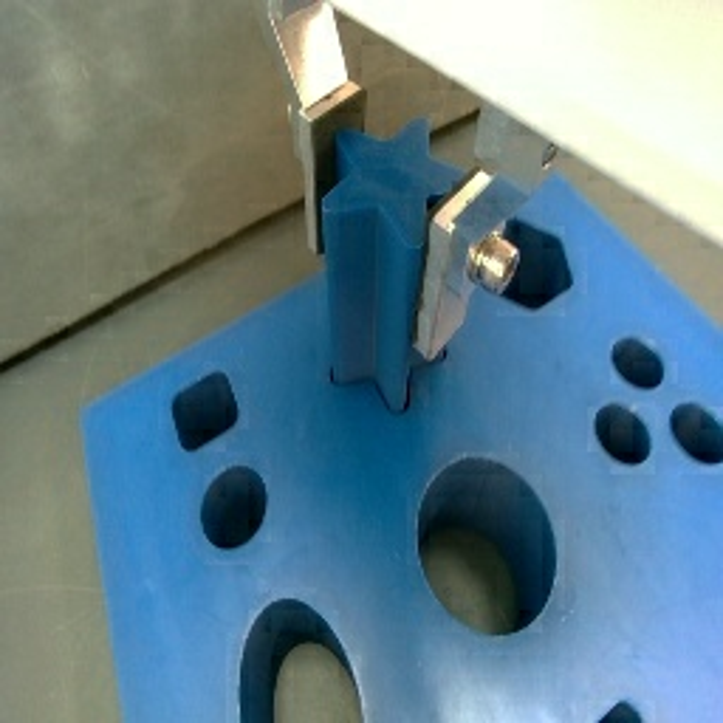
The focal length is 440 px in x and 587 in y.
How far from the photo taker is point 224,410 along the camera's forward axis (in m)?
0.193

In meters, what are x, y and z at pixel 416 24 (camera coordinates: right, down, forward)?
(0.012, -0.050, 0.086)

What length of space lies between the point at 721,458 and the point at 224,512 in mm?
186

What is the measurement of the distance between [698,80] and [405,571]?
118 millimetres

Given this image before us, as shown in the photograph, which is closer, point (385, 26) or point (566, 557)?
point (385, 26)

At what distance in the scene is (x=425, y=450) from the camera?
0.161 metres

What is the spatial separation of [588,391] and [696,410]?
1.56 inches

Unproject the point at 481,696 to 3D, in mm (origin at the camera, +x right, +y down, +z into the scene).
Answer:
(37, 71, 126)

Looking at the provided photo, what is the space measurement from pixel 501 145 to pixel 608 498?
102 mm

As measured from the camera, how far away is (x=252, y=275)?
273 mm

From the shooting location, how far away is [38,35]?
0.753ft

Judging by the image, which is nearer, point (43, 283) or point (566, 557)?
point (566, 557)

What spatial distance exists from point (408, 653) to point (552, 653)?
0.043 metres

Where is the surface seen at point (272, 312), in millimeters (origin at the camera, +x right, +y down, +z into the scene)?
(-35, -17, 191)

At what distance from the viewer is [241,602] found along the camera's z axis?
0.459 ft

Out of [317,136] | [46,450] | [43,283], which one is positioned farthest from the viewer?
[43,283]

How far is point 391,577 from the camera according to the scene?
0.142 meters

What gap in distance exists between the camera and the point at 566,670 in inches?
5.03

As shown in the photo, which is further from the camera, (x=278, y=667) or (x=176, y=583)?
(x=278, y=667)

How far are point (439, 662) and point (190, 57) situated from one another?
0.266 meters

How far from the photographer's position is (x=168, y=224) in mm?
267

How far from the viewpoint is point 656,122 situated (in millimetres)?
64

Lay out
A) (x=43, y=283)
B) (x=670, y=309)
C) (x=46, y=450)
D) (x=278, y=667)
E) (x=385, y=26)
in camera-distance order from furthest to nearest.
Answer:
1. (x=43, y=283)
2. (x=46, y=450)
3. (x=670, y=309)
4. (x=278, y=667)
5. (x=385, y=26)
